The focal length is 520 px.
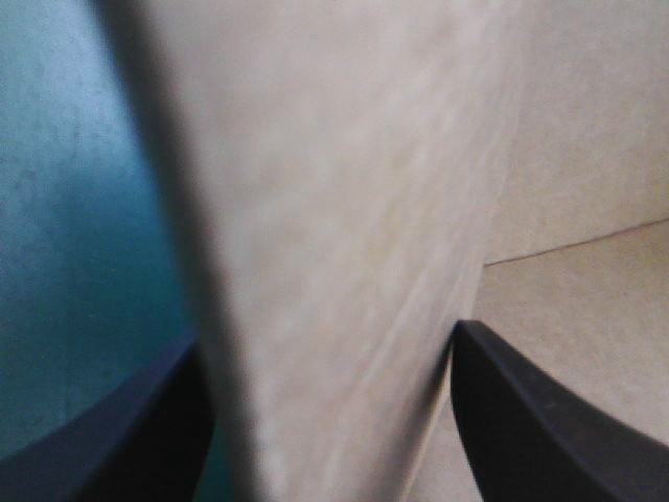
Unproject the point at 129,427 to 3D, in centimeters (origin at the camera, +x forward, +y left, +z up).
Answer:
(7.6, 2.9, -3.0)

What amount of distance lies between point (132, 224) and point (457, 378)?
0.192m

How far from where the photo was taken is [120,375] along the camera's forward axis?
246 millimetres

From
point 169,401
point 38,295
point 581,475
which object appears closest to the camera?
point 581,475

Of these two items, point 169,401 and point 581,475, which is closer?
point 581,475

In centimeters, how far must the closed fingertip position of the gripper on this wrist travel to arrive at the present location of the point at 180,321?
16.1

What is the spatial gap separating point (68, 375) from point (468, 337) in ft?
0.657

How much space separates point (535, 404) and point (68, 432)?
70mm

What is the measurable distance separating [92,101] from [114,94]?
1.1 centimetres

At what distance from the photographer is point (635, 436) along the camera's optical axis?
73mm

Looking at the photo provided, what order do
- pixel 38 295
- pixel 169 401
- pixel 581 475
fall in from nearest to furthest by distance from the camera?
pixel 581 475, pixel 169 401, pixel 38 295

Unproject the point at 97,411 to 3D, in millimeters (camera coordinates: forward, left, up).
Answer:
(81, 36, -29)

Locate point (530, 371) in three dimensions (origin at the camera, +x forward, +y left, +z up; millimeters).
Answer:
(92, -35, -26)

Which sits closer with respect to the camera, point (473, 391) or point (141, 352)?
point (473, 391)

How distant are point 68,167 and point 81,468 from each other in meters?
0.209

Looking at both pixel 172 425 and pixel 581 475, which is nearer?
pixel 581 475

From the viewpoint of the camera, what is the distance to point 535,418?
0.078 metres

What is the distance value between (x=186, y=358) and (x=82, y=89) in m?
0.199

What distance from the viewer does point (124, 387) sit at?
0.089 meters

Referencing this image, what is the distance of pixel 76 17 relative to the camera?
0.831 ft

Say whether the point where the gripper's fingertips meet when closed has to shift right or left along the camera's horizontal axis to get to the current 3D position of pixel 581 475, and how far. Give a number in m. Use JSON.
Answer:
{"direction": "right", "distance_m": 0.029}

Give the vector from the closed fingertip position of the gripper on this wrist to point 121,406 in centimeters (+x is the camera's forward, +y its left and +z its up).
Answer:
(-3.8, 3.5, 0.3)

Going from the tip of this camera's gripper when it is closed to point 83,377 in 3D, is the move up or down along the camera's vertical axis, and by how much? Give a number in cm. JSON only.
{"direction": "down", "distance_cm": 3.8}

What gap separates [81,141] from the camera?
0.815ft

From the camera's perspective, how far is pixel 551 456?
7.2 cm

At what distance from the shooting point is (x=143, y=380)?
0.091 m

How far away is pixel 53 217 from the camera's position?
0.240 meters
